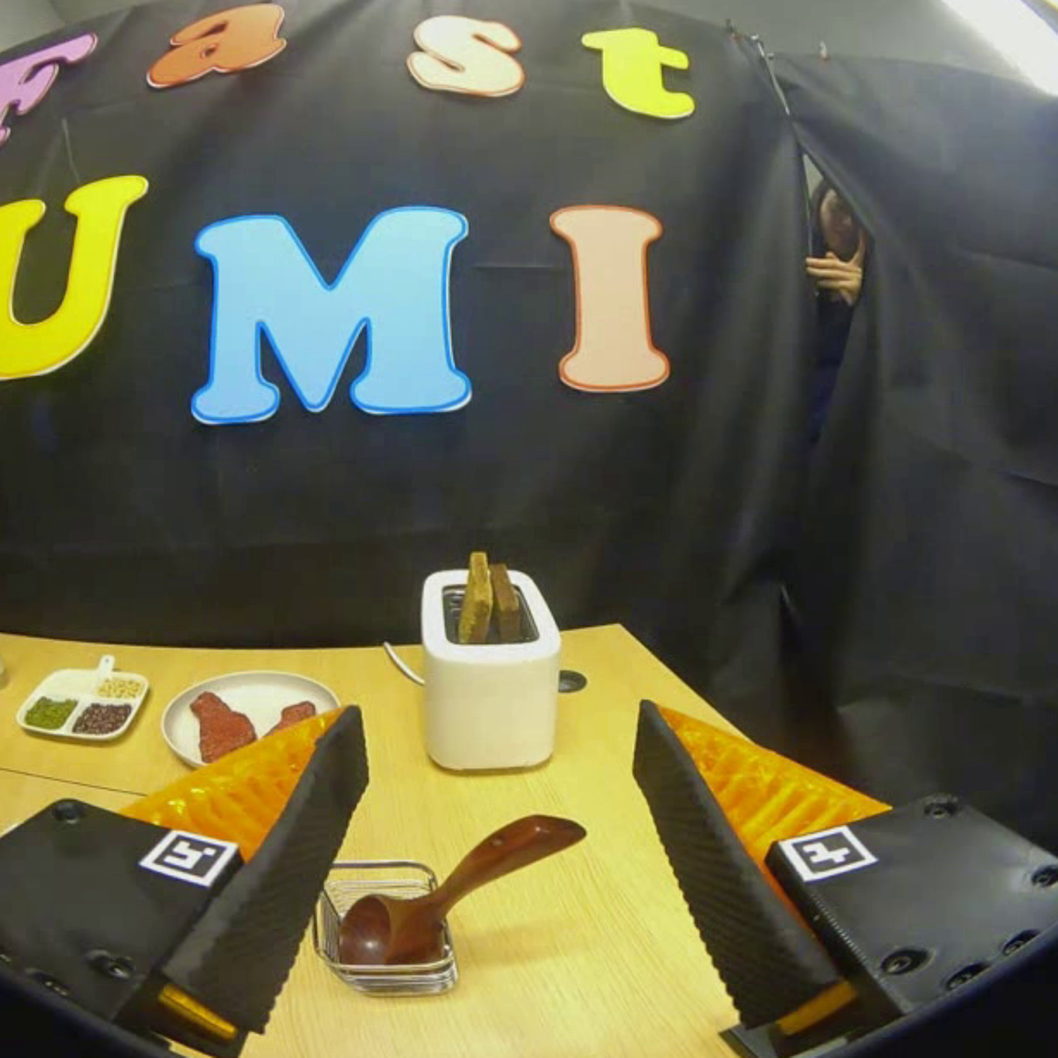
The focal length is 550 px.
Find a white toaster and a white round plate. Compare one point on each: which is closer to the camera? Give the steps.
White toaster: pixel (490, 683), depth: about 40.3 cm
White round plate: pixel (261, 691), depth: about 56.3 cm
Compare the depths: 40.3 < 56.3
Closer: white toaster
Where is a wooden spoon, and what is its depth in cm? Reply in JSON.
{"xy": [521, 841], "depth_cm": 19.0}
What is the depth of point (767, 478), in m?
0.784
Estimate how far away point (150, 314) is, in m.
0.614
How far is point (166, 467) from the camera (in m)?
0.664
